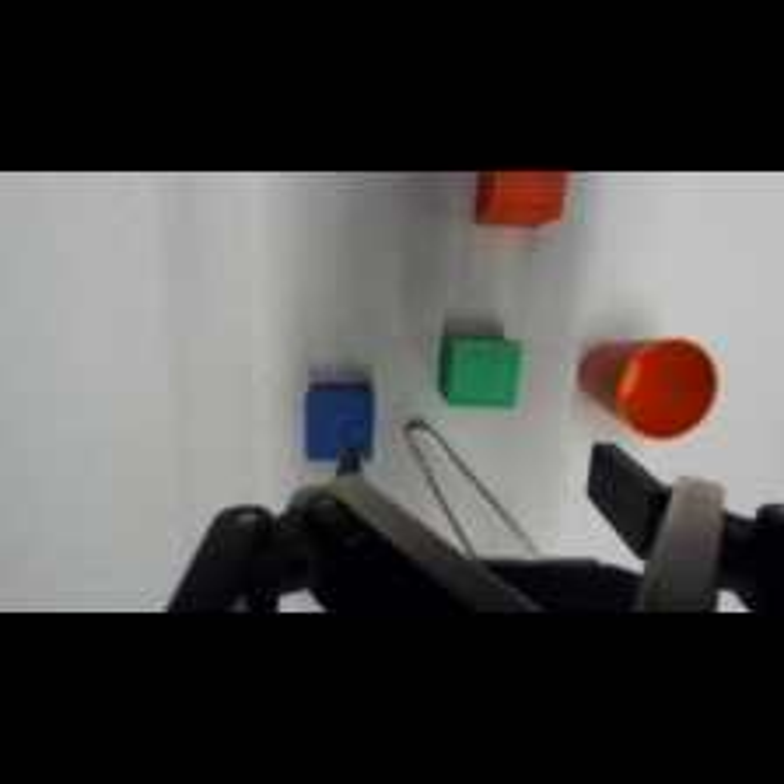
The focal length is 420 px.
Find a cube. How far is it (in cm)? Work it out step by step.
Pixel: (474, 372)
Opposite edges: (443, 368), (520, 377)
Size in pixels = √((520 − 443)² + (377 − 368)²) = 78 px
Actual size ≈ 6.2 cm
Depth = focal length × actual size ÷ size in pixels = 420 × 6.2 ÷ 78 = 33.4 cm
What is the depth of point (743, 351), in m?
0.406
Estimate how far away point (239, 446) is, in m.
0.389
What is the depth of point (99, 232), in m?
0.343
